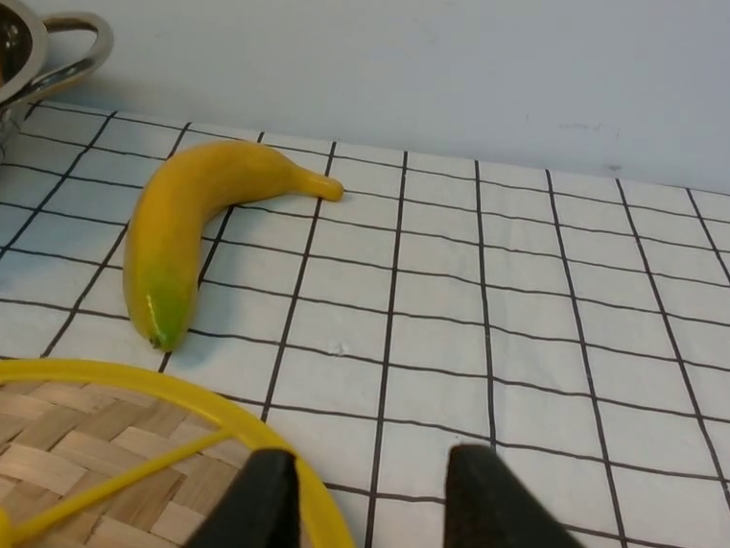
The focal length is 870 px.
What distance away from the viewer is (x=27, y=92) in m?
0.428

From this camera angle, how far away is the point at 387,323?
44.2 cm

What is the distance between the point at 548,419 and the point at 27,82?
0.976 ft

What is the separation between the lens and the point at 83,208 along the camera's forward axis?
49.6 cm

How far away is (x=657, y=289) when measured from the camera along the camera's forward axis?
19.54 inches

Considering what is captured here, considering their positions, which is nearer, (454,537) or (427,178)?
(454,537)

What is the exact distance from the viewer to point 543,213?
0.559m

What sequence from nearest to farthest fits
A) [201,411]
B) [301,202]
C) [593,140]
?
[201,411] < [301,202] < [593,140]

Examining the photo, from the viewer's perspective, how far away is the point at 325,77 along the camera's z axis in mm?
588

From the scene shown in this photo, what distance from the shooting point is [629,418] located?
15.78 inches

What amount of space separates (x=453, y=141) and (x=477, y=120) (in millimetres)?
23

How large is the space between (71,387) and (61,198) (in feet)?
0.621

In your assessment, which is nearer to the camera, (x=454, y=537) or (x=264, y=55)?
(x=454, y=537)

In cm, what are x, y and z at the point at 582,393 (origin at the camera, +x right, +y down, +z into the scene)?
(10.2, 5.7, 41.2)

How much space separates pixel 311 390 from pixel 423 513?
82mm

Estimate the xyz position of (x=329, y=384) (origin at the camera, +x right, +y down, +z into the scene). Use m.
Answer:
(-0.016, 0.051, 0.398)

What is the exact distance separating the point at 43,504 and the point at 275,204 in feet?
0.910

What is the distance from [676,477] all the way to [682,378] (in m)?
0.072

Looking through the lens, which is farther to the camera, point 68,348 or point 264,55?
point 264,55

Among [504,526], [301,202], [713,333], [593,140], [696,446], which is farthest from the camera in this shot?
[593,140]

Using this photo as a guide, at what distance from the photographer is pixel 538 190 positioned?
58.4cm

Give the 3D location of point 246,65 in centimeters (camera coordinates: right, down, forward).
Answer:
(-8.0, -14.1, 58.8)

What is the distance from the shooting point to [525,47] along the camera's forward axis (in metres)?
0.565
